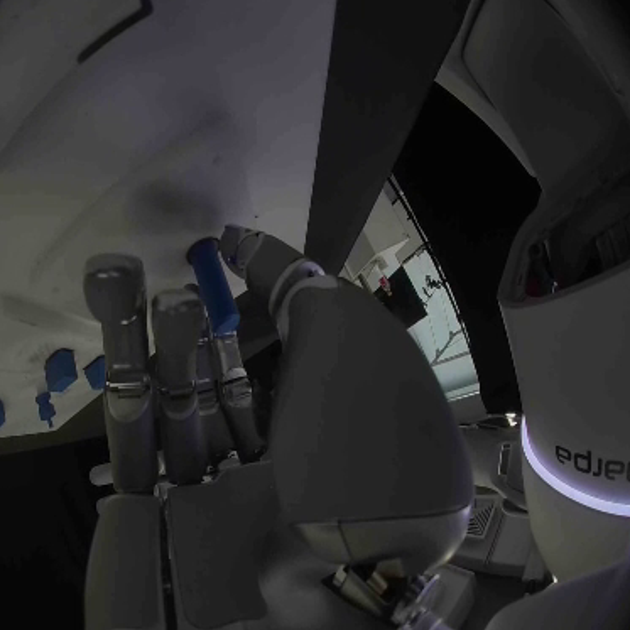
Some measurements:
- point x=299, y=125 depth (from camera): 3.9 in
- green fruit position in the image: can't see any green fruit
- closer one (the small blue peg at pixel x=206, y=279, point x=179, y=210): point x=179, y=210
